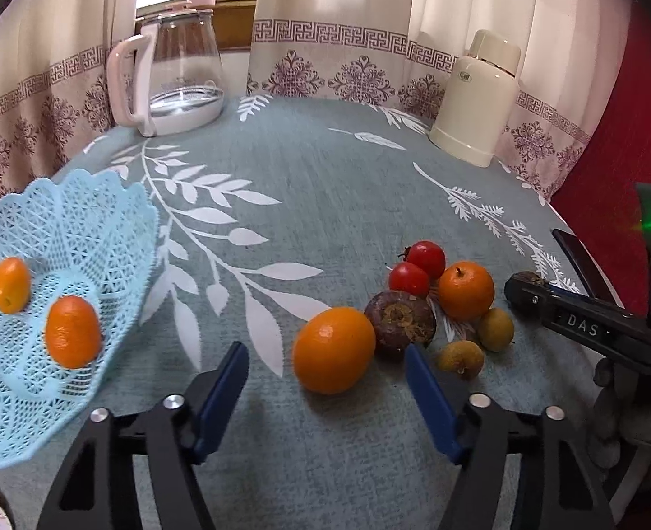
<question>I need to know: is the spot at (188, 56) over 70 cm from the camera? Write 1 for yes and 0 for no.</question>
<answer>0</answer>
<question>Camera distance of the spot at (481, 171)? (in centimeters)</question>
<answer>38.4 cm.</answer>
<question>Need to know the nearer one: the spot at (134, 121) or the spot at (274, 443).</question>
<answer>The spot at (274, 443).</answer>
<question>When you look at this picture and think about how far things are from the camera, which would you say is nearer, the spot at (293, 273) or the spot at (338, 392)?</question>
<answer>The spot at (338, 392).</answer>
